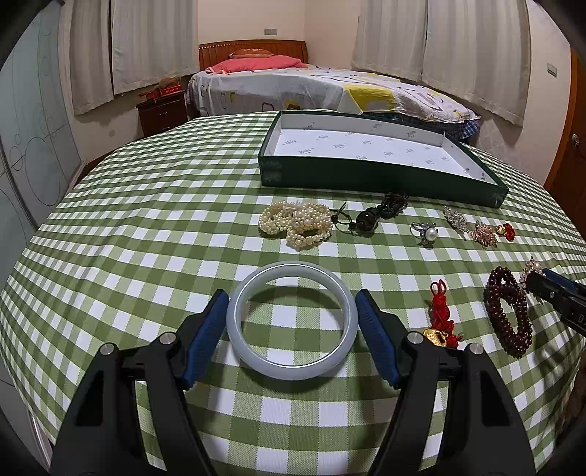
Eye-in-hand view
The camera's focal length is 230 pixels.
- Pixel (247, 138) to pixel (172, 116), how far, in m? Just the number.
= 1.903
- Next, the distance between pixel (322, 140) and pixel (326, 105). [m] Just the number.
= 0.345
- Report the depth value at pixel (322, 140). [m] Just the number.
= 0.330
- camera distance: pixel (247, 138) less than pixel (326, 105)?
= yes
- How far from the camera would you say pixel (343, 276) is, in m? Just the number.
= 0.151
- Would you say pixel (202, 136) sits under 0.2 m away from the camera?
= no
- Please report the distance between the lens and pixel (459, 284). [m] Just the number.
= 0.140
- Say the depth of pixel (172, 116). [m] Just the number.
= 1.641
